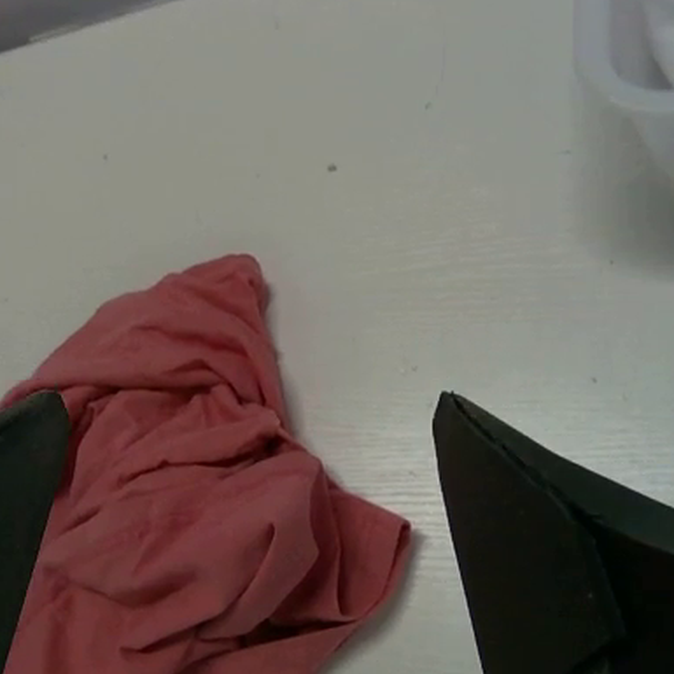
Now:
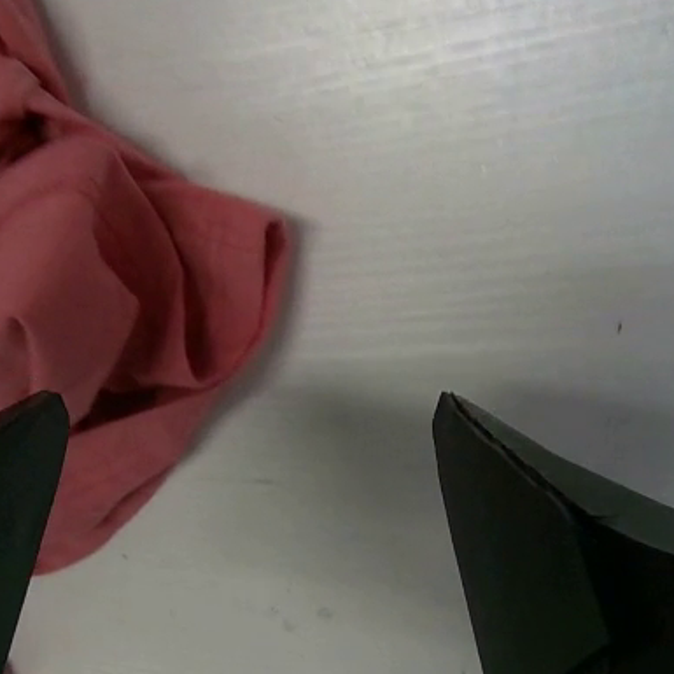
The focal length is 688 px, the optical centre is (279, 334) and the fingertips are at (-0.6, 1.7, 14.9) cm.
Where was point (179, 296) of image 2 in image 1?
[337, 561]
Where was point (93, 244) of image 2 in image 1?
[308, 507]
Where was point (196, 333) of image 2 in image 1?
[341, 590]
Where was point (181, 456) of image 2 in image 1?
out of view
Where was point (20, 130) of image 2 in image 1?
[264, 445]
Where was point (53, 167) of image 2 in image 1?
[290, 462]
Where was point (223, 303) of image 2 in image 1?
[361, 574]
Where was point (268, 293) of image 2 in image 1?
[393, 572]
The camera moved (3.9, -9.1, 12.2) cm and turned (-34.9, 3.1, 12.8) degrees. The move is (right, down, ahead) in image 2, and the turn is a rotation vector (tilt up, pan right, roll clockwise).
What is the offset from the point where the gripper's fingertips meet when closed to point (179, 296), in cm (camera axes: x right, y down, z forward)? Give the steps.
In image 1: (337, 561)
Lens distortion: small
Without the rotation = (337, 561) rotated by (34.9, -3.1, -12.8) degrees = (299, 117)
Parallax in y = 117 - 296 = -179 px
Pixels from centre = 117 - 334 = -217 px
Depth = (focal length × move down - pixels from centre × move ahead) / parallax = (688 × (-9.1) - (-217) × 12.2) / (-179) = (-6260.8 - (-2647.4)) / (-179) = -3613.4 / (-179) = 20.2 cm
Right of the camera = (x - centre x) × depth / focal length = (179 - 279) × 20.2 / 688 = -2.9 cm
Down from the camera = (y - centre y) × depth / focal length = (296 - 334) × 20.2 / 688 = -1.1 cm
Offset = (right, down, depth) - fingertips = (-2.9, -1.1, 20.2) - (-0.6, 1.7, 14.9) = (-2.3, -2.8, 5.3) cm
Is that point where the fingertips would close? no
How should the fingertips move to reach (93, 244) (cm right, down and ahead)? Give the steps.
In image 1: (308, 507)
Lens distortion: small
Without the rotation = (308, 507) rotated by (34.9, -3.1, -12.8) degrees = (260, 69)
Parallax in y = 69 - 244 = -175 px
Pixels from centre = 69 - 334 = -265 px
Depth = (focal length × move down - pixels from centre × move ahead) / parallax = (688 × (-9.1) - (-265) × 12.2) / (-175) = (-6260.8 - (-3233)) / (-175) = -3027.8 / (-175) = 17.3 cm
Right of the camera = (x - centre x) × depth / focal length = (93 - 279) × 17.3 / 688 = -4.7 cm
Down from the camera = (y - centre y) × depth / focal length = (244 - 334) × 17.3 / 688 = -2.3 cm
Offset = (right, down, depth) - fingertips = (-4.7, -2.3, 17.3) - (-0.6, 1.7, 14.9) = (-4.1, -4.0, 2.4) cm
Is that point where the fingertips would close? no
